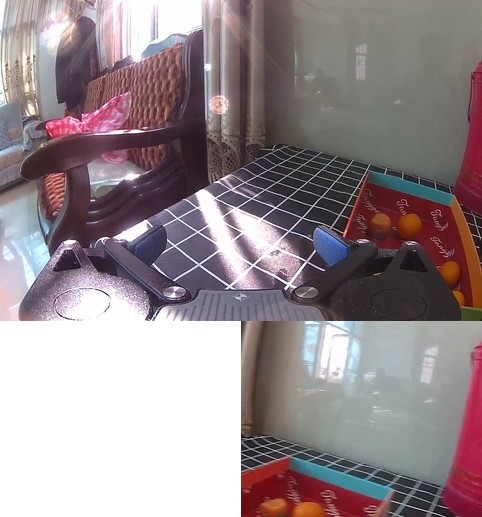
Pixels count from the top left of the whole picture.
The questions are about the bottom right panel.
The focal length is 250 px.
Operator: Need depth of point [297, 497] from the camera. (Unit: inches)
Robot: Estimated at 13.7 inches.
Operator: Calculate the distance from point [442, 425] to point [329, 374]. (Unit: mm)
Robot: That's roughly 296 millimetres.
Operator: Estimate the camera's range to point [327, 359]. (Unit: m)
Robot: 0.613 metres.
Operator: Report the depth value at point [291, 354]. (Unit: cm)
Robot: I'd say 66.2 centimetres.
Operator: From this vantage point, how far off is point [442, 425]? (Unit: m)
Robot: Roughly 0.501 metres.
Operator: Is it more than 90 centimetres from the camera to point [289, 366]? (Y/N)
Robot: N
